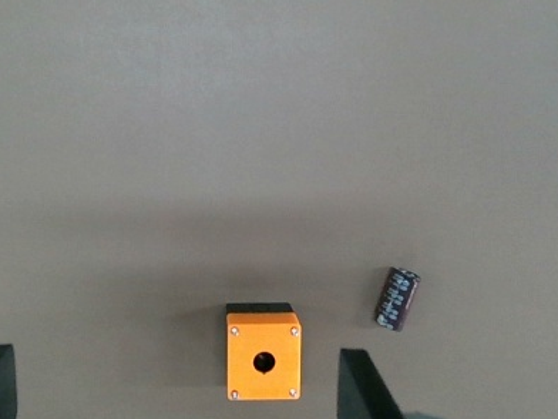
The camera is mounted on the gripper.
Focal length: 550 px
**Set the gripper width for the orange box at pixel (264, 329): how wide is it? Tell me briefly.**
Best guess: 7.1 cm.

